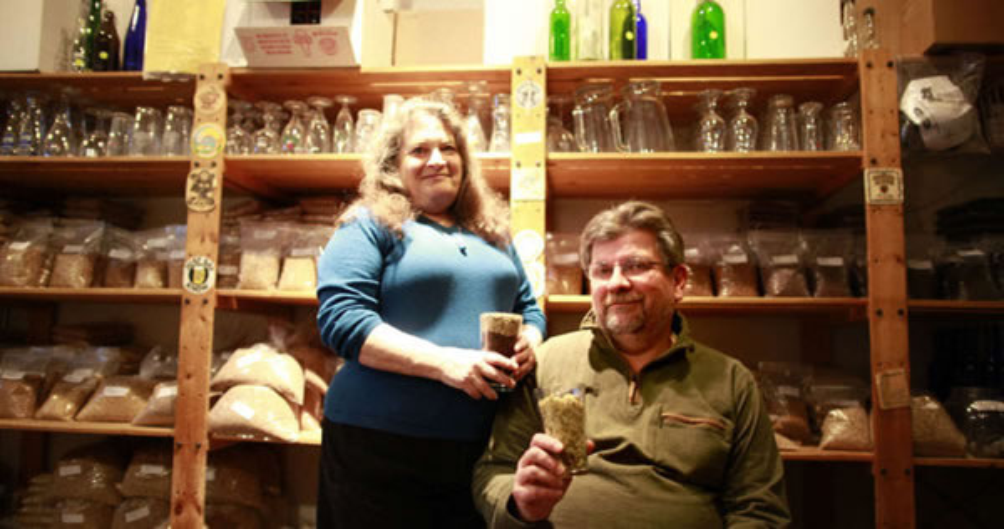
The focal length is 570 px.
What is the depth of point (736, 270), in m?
2.139
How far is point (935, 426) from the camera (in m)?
1.918
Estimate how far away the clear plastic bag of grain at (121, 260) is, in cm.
236.9
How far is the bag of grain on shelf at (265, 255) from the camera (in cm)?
226.4
